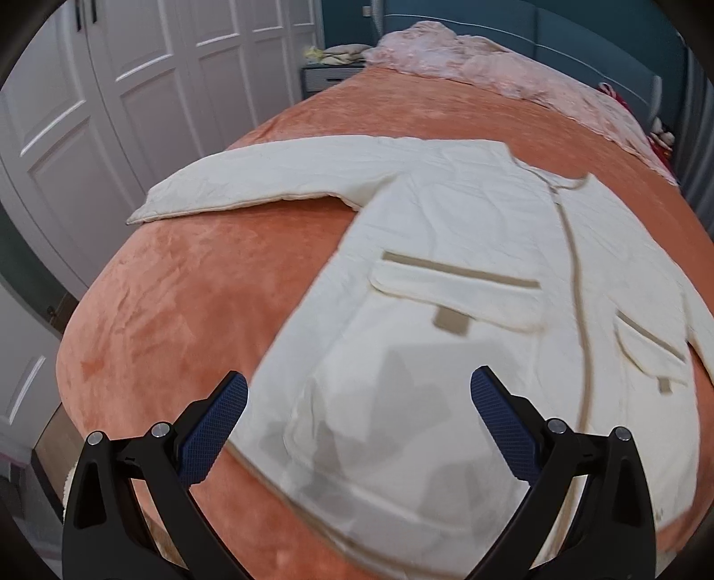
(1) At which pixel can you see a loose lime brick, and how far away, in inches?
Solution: Loose lime brick not found
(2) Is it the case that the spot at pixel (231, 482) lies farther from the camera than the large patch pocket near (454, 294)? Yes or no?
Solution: No
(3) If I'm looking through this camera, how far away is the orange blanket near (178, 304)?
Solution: 10 inches
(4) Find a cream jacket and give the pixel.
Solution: (469, 321)
